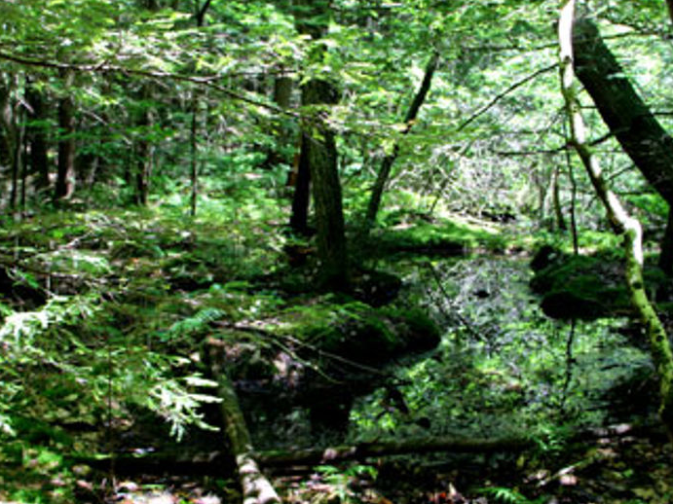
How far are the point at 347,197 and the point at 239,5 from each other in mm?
8427

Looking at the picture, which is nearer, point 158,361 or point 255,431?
point 158,361

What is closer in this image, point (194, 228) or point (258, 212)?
point (194, 228)

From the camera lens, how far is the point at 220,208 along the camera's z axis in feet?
50.0

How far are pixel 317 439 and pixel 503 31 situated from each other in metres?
4.68

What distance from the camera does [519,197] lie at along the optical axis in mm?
15041

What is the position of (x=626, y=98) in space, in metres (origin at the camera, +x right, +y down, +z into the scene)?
(3.27, -1.73, 6.78)

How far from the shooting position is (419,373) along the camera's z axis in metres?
7.71

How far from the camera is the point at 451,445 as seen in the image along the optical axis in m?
5.25

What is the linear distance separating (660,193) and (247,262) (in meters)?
5.13

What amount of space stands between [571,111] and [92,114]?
347cm

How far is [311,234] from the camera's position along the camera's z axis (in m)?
13.8

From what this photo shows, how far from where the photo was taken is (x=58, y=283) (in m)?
4.65

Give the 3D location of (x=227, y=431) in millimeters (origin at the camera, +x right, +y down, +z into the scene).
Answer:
(-883, 1466, 5343)

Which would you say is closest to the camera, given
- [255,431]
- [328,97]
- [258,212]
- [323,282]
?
[255,431]

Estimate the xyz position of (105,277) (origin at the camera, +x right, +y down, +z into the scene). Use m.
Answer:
(-1.47, 0.16, 4.17)

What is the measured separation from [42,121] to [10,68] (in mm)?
7856

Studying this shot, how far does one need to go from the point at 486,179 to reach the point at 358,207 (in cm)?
606

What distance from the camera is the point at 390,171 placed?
472 inches

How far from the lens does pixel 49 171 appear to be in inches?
736

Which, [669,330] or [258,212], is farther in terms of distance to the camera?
[258,212]

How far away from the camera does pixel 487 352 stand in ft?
27.6

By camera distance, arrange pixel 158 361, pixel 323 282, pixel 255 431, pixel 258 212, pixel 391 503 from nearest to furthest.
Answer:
pixel 158 361 → pixel 391 503 → pixel 255 431 → pixel 323 282 → pixel 258 212
